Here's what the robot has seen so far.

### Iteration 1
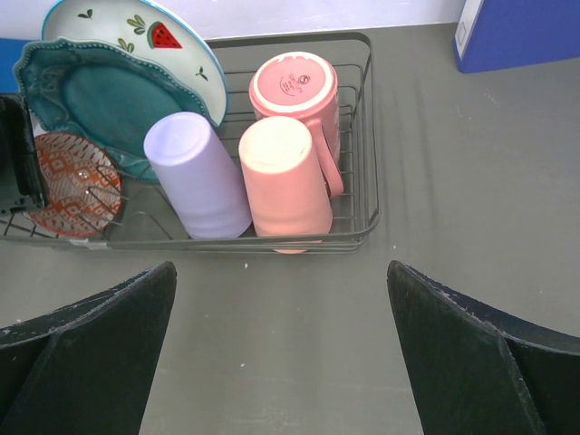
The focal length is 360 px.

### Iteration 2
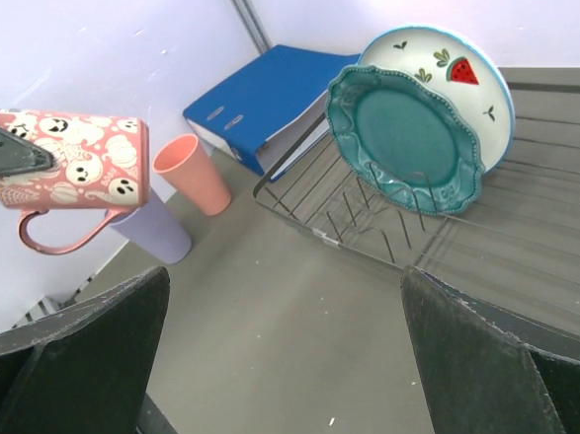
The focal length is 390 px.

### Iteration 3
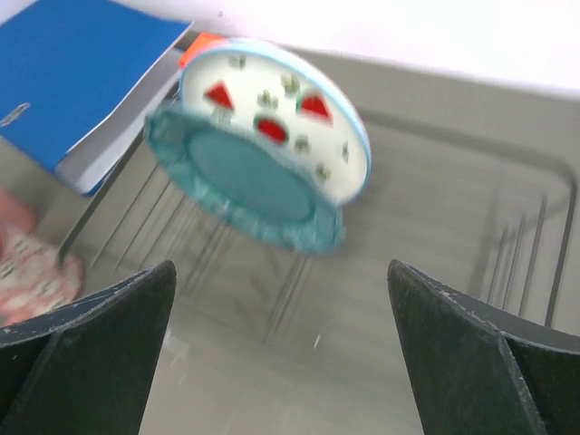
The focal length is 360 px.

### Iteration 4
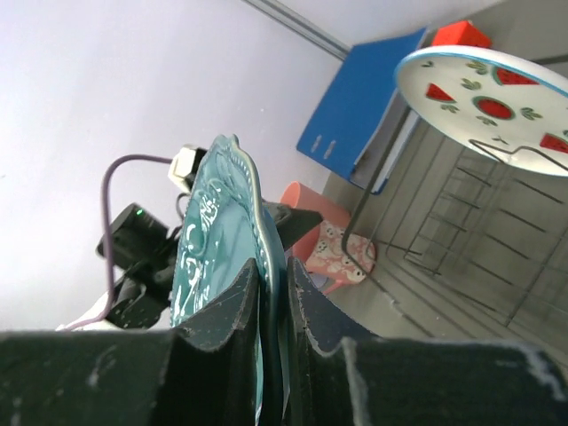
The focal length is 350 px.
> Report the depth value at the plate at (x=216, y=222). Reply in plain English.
In this image, the depth of the plate at (x=216, y=222) is roughly 22.6 cm.
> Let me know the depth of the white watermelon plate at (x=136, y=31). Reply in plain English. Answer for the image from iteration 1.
Relative to the camera, the white watermelon plate at (x=136, y=31) sits at a depth of 36.7 cm.
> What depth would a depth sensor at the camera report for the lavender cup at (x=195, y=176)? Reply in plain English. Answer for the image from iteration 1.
The depth of the lavender cup at (x=195, y=176) is 30.6 cm.
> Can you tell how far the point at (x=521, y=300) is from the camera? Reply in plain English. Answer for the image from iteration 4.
Along the camera's viewing axis, the point at (x=521, y=300) is 34.6 cm out.
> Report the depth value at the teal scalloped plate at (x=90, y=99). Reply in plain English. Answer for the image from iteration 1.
The teal scalloped plate at (x=90, y=99) has a depth from the camera of 36.7 cm.
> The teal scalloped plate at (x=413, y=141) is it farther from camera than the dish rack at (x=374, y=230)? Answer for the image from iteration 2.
No
